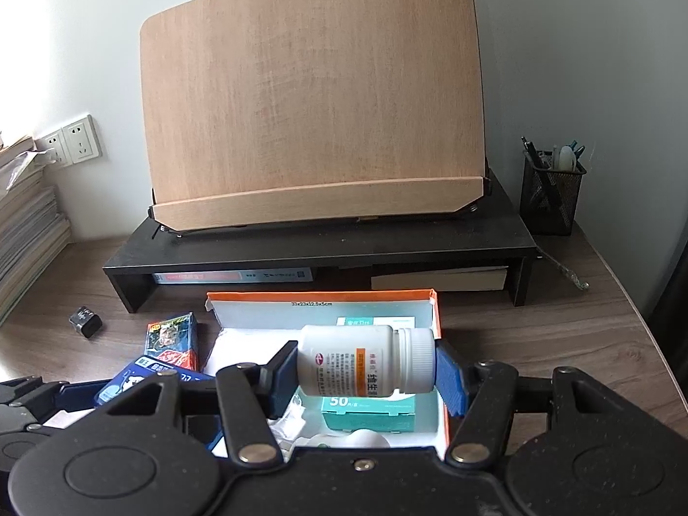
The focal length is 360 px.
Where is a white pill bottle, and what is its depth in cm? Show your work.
Pixel: (374, 360)
Edges: (366, 325), (366, 396)
Apparent size = 396 - 325 = 71 px
Physical size ≈ 2.6 cm
Depth = focal length * physical size / apparent size = 360 * 2.6 / 71 = 13.2 cm
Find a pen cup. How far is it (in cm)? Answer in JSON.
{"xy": [539, 212], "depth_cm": 45.5}
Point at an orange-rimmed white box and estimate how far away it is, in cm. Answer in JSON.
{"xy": [257, 323], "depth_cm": 36.0}
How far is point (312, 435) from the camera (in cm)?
26.2
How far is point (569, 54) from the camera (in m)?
0.386
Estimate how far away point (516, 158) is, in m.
0.485
